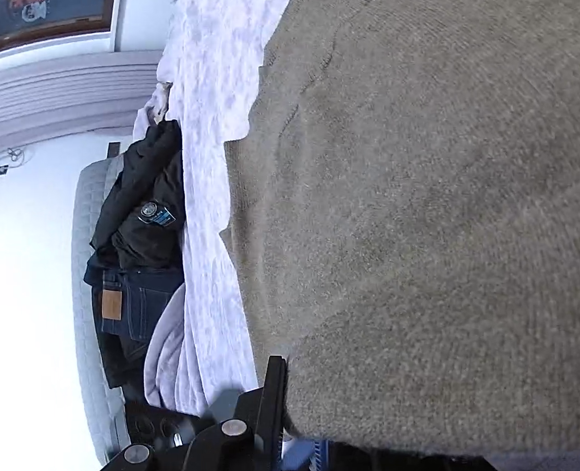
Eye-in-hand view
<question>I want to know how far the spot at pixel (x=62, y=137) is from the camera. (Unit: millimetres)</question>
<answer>1854 mm</answer>
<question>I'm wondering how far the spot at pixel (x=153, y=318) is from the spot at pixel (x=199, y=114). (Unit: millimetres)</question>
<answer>589 mm</answer>
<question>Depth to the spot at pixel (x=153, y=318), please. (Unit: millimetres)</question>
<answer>826 mm</answer>
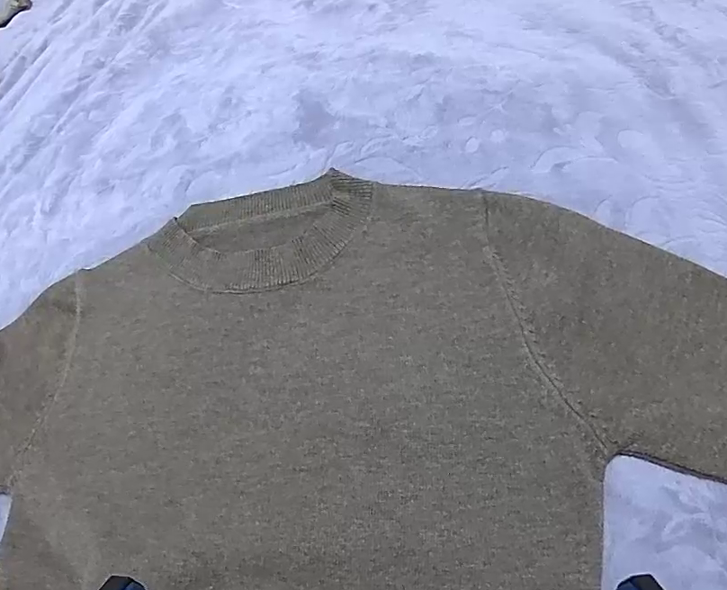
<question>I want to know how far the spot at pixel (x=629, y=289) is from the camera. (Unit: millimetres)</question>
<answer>328 mm</answer>
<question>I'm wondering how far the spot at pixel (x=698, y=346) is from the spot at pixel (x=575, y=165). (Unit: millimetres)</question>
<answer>161 mm</answer>
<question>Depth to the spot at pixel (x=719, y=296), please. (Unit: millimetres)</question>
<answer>310 mm</answer>
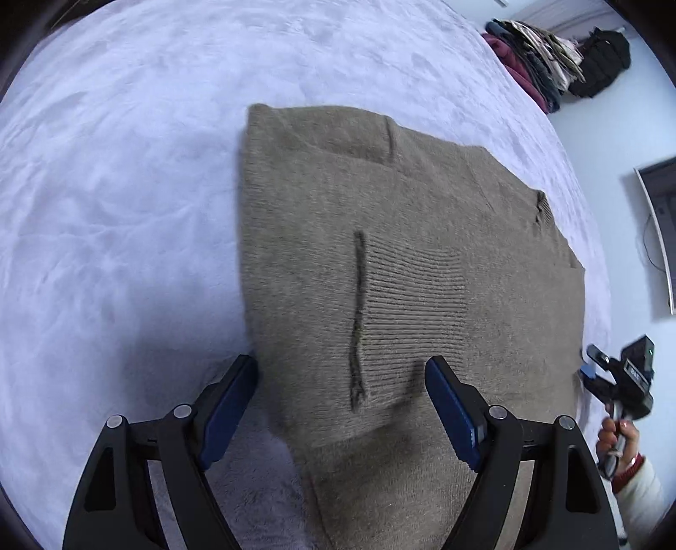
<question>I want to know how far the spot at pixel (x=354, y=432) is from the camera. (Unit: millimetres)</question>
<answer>110 mm</answer>
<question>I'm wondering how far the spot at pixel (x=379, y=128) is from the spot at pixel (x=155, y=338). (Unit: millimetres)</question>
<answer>173 mm</answer>
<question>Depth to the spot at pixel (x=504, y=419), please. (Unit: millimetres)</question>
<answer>64 mm</answer>
